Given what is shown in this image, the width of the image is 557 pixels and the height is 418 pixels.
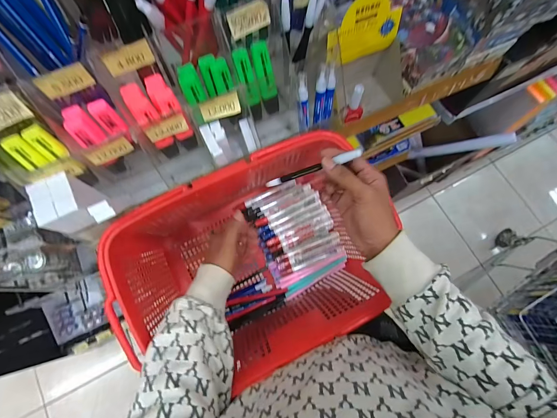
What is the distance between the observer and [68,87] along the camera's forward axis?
32.9 centimetres

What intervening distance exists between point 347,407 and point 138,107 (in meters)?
0.399

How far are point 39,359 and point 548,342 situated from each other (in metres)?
1.519

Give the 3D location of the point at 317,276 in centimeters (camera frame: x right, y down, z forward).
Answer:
(8.0, 13.9, 60.8)

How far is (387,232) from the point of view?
33.9cm

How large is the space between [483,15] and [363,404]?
52.6 centimetres

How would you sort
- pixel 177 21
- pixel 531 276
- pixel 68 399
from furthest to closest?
pixel 68 399 → pixel 531 276 → pixel 177 21

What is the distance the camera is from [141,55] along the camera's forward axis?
1.103 feet

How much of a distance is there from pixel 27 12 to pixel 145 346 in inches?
15.54

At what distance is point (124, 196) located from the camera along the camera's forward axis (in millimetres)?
461

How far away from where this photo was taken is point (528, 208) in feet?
4.879

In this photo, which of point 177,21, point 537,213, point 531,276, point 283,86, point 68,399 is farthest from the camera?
point 537,213

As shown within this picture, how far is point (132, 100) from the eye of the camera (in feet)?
1.167

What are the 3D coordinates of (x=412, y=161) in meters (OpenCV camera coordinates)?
(0.624, -0.219, 1.369)

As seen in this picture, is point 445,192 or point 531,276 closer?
point 531,276

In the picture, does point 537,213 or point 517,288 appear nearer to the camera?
point 517,288

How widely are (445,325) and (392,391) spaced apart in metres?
0.088

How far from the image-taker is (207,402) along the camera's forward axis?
345mm

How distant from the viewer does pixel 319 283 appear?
0.614 m

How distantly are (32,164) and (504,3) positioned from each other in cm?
64.5

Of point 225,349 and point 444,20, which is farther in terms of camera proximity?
point 444,20

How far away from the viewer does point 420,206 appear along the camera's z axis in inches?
61.20

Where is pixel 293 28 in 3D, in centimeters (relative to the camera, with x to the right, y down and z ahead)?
(2.1, -25.8, 41.9)
